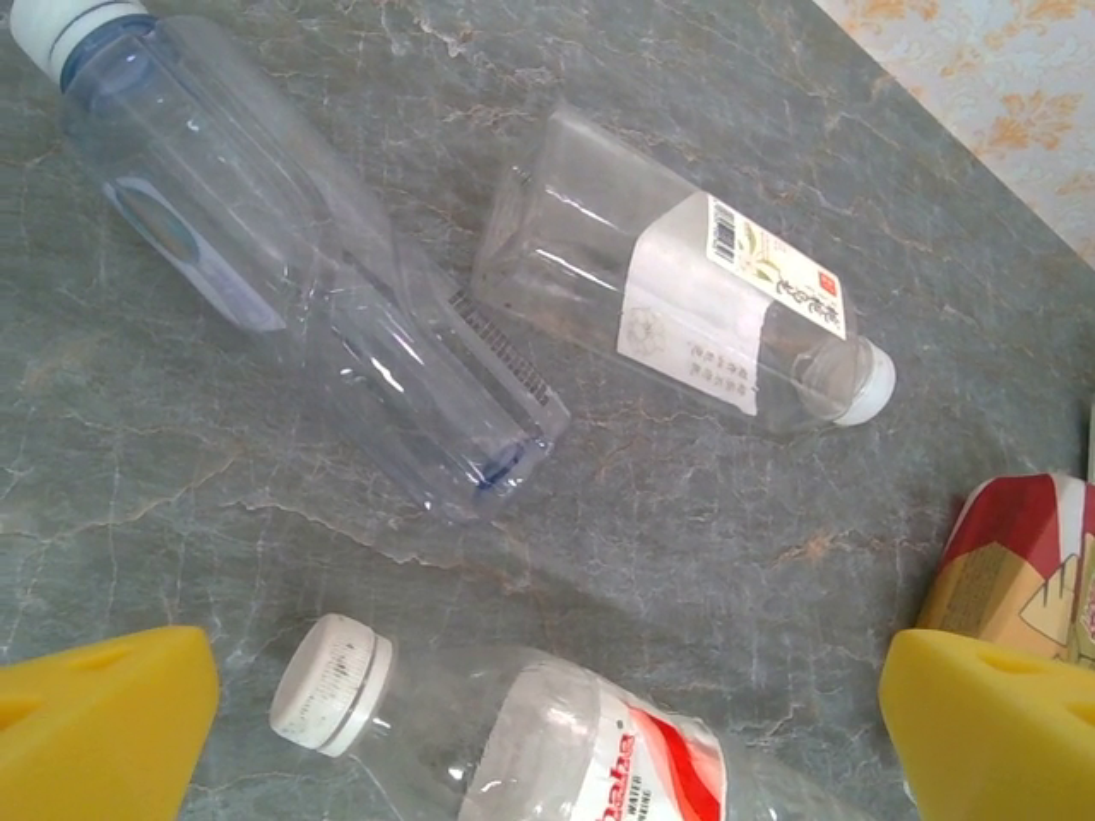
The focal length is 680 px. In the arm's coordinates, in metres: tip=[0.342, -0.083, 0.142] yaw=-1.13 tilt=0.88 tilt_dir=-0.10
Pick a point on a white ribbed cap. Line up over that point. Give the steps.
White ribbed cap: at (329, 693)
Going straight down, the gripper lands at: (360, 633)
Offset right in the image ≈ -0.009 m
Offset up in the image ≈ -0.014 m
Image right, in the arm's axes = (cos(yaw), sin(yaw)) = (cos(-1.13), sin(-1.13)) = (0.427, -0.904)
Image up, in the arm's axes = (-sin(yaw), cos(yaw)) = (0.904, 0.427)
Move = offset right · image right + offset up · image up = -0.009 · (0.427, -0.904) + (-0.014) · (0.904, 0.427) = (-0.016, 0.002) m
New position = tip + move = (0.342, -0.083) + (-0.016, 0.002) = (0.326, -0.081) m
Length of the move = √((-0.016)² + 0.002²) = 0.016 m
Lined up before moving (within 0.02 m)? 0.016 < 0.02, so yes
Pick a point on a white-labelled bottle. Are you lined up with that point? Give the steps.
White-labelled bottle: at (469, 734)
Going straight down, the gripper lands at: (360, 633)
Offset right in the image ≈ 0.026 m
Offset up in the image ≈ -0.025 m
Image right, in the arm's axes = (cos(yaw), sin(yaw)) = (cos(-1.13), sin(-1.13)) = (0.427, -0.904)
Image up, in the arm's axes = (-sin(yaw), cos(yaw)) = (0.904, 0.427)
Move = offset right · image right + offset up · image up = 0.026 · (0.427, -0.904) + (-0.025) · (0.904, 0.427) = (-0.011, -0.034) m
New position = tip + move = (0.342, -0.083) + (-0.011, -0.034) = (0.331, -0.117) m
Length of the move = √((-0.011)² + (-0.034)²) = 0.036 m
Lined up (within 0.02 m)? 0.036 ≥ 0.02, so no
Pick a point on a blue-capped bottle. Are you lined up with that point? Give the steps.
Blue-capped bottle: at (195, 146)
Going straight down, the gripper lands at: (360, 633)
Offset right in the image ≈ -0.052 m
Offset up in the image ≈ 0.120 m
Image right, in the arm's axes = (cos(yaw), sin(yaw)) = (cos(-1.13), sin(-1.13)) = (0.427, -0.904)
Image up, in the arm's axes = (-sin(yaw), cos(yaw)) = (0.904, 0.427)
Move = offset right · image right + offset up · image up = -0.052 · (0.427, -0.904) + 0.120 · (0.904, 0.427) = (0.086, 0.098) m
New position = tip + move = (0.342, -0.083) + (0.086, 0.098) = (0.428, 0.015) m
Length of the move = √(0.086² + 0.098²) = 0.130 m
Lined up (within 0.02 m)? 0.130 ≥ 0.02, so no
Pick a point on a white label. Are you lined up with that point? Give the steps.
White label: at (750, 252)
Going straight down, the gripper lands at: (360, 633)
Offset right in the image ≈ 0.140 m
Offset up in the image ≈ 0.136 m
Image right, in the arm's axes = (cos(yaw), sin(yaw)) = (cos(-1.13), sin(-1.13)) = (0.427, -0.904)
Image up, in the arm's axes = (-sin(yaw), cos(yaw)) = (0.904, 0.427)
Move = offset right · image right + offset up · image up = 0.140 · (0.427, -0.904) + 0.136 · (0.904, 0.427) = (0.183, -0.068) m
New position = tip + move = (0.342, -0.083) + (0.183, -0.068) = (0.525, -0.151) m
Length of the move = √(0.183² + (-0.068)²) = 0.195 m
Lined up (within 0.02 m)? 0.195 ≥ 0.02, so no
